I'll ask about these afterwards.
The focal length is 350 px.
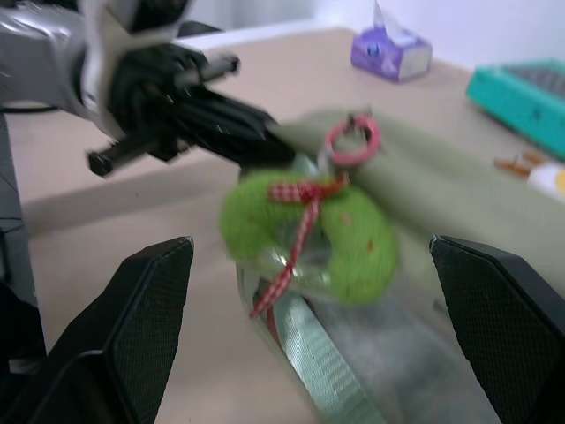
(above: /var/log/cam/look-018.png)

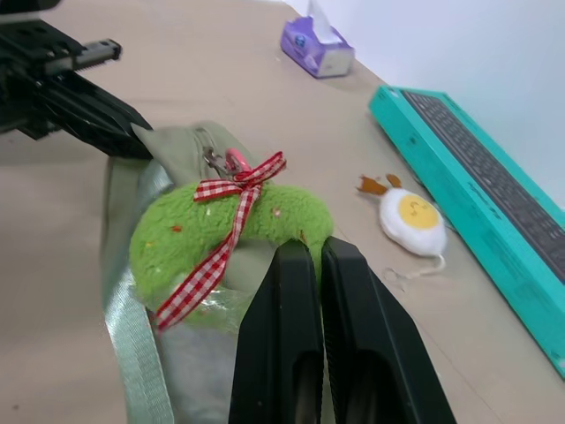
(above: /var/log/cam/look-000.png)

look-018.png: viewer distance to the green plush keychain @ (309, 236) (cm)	13.2
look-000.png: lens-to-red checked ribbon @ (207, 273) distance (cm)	11.1
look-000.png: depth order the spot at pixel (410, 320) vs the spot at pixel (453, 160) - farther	spot at pixel (453, 160)
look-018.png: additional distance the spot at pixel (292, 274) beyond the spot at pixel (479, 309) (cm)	6.0
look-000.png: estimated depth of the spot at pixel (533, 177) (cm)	57.8
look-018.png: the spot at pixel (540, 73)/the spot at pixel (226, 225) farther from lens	spot at pixel (540, 73)
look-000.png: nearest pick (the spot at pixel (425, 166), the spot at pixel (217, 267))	spot at pixel (217, 267)
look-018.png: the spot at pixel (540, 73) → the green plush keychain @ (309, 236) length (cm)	55.6
